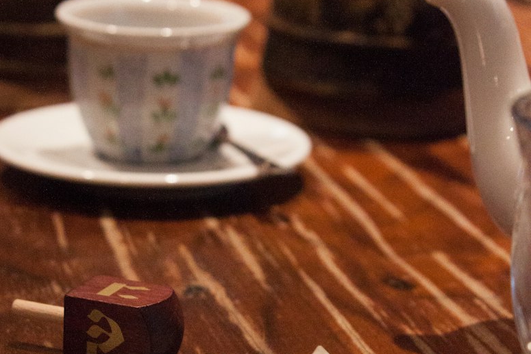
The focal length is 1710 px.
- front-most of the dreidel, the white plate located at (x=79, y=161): dreidel
